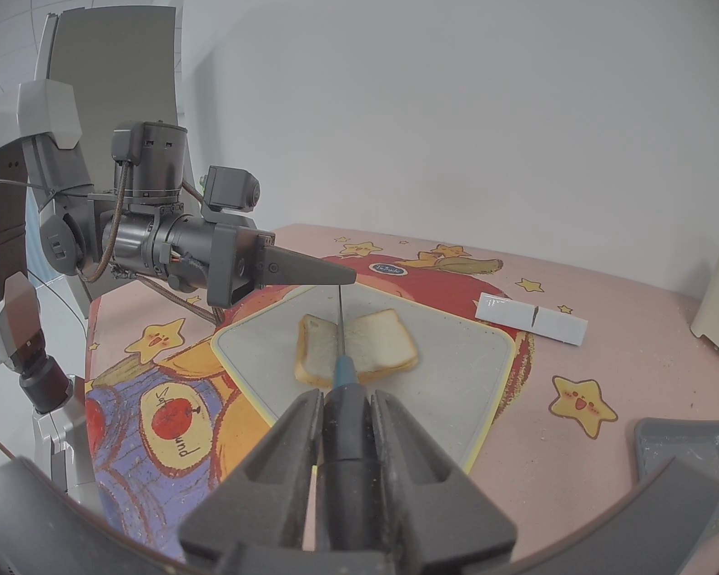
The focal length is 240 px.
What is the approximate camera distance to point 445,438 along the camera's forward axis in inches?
5.22

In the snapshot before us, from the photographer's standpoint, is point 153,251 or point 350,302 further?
point 350,302

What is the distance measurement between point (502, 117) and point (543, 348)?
37.8cm

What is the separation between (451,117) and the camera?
0.363 m

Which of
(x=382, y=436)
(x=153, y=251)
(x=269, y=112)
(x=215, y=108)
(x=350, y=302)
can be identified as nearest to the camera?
(x=382, y=436)

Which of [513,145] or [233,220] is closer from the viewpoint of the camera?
[233,220]

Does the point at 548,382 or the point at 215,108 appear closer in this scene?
the point at 548,382

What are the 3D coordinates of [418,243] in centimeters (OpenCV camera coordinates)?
(12.4, -9.0, 48.0)

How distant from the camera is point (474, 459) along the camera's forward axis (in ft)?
0.384

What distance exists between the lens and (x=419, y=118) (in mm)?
396

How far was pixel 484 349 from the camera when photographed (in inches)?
7.85

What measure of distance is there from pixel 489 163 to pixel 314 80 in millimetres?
481

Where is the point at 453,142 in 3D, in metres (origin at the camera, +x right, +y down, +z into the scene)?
(0.181, -0.271, 0.384)

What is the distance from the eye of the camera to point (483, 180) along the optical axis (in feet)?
1.263

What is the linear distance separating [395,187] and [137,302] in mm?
561

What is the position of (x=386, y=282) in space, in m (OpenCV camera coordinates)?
(0.039, -0.007, 0.337)

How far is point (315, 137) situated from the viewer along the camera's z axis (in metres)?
0.550

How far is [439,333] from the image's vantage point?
0.226m

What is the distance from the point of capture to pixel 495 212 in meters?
0.396

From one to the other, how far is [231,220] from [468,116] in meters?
0.437

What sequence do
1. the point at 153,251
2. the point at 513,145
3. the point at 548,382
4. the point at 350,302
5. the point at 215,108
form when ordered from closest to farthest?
the point at 153,251 → the point at 548,382 → the point at 350,302 → the point at 513,145 → the point at 215,108

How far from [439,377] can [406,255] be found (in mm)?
281

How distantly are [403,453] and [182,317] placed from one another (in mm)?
331
